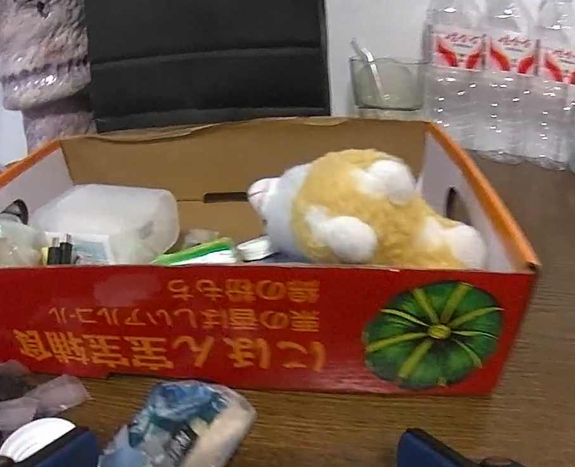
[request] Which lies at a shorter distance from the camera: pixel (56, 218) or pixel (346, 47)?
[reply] pixel (56, 218)
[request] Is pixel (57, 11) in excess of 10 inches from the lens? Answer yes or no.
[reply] yes
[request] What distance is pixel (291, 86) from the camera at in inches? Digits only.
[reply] 18.1
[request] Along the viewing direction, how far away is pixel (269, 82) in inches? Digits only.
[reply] 18.2
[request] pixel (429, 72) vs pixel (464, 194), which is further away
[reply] pixel (429, 72)
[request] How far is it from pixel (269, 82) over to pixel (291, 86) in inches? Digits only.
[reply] 0.9
